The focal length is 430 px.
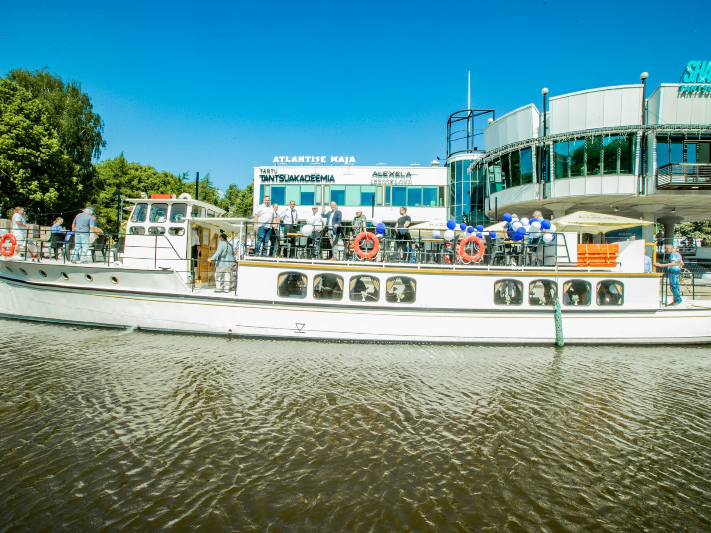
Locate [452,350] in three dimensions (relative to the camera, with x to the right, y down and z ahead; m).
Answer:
(2.53, 2.19, 11.06)

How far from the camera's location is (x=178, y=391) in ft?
23.9

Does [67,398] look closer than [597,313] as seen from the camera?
Yes

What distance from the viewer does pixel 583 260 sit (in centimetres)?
1235

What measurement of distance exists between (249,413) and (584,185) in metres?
26.2

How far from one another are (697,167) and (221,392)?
29586mm

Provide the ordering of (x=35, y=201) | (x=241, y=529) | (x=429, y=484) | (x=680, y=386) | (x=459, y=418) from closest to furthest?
(x=241, y=529) < (x=429, y=484) < (x=459, y=418) < (x=680, y=386) < (x=35, y=201)

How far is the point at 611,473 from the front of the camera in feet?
16.7

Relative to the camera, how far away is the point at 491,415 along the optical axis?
667 centimetres

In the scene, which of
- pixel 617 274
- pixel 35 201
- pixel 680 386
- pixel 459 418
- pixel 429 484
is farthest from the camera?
pixel 35 201

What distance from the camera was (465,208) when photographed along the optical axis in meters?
34.4

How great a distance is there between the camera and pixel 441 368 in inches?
367

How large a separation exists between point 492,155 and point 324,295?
928 inches

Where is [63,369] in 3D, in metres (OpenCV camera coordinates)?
(-5.64, 1.99, 8.26)

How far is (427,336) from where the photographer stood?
11.5 metres

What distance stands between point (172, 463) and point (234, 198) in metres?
65.7

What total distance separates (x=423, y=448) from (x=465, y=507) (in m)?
1.23

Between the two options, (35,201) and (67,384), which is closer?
(67,384)

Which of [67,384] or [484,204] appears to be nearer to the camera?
[67,384]

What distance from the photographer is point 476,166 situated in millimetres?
33129

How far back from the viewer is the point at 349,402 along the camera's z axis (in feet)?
22.9

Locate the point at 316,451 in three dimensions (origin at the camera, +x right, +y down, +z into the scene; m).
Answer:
(-0.48, 2.32, 5.35)

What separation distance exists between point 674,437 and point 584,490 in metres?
2.53
